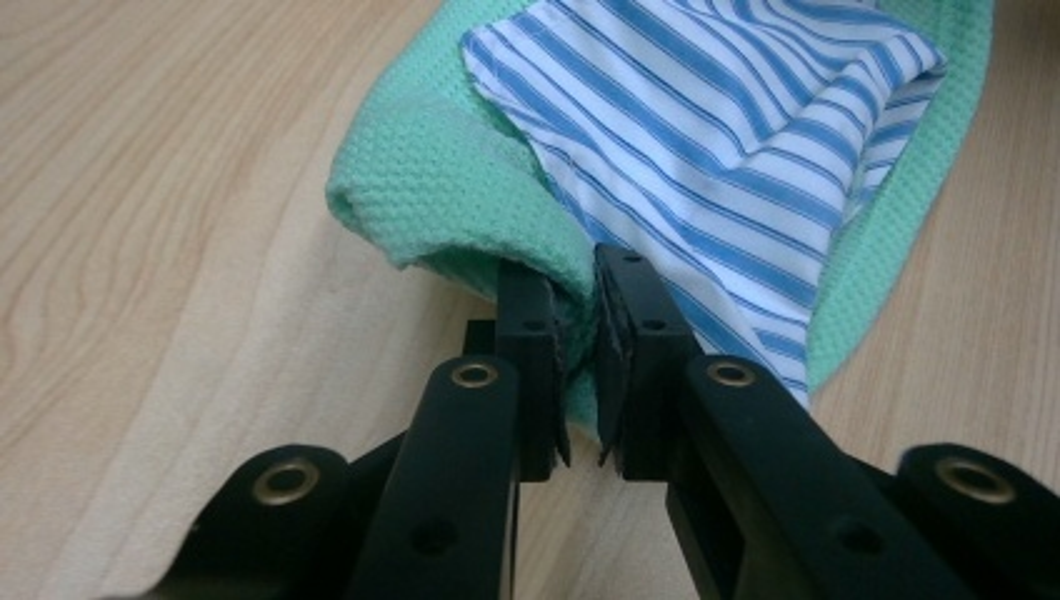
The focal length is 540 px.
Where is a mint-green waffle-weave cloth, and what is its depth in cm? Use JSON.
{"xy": [436, 186], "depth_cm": 9.3}
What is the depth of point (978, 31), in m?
0.159
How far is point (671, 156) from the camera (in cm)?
12.2
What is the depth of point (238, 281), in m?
0.135
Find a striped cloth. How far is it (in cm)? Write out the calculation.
Location: (716, 116)
Endpoints: (463, 45), (855, 210)
Size in pixels = sqrt((855 - 463)**2 + (210 - 45)**2) = 425 px
Real size ~ 10.5 cm
Depth = focal length * real size / size in pixels = 540 * 10.5 / 425 = 13.3 cm
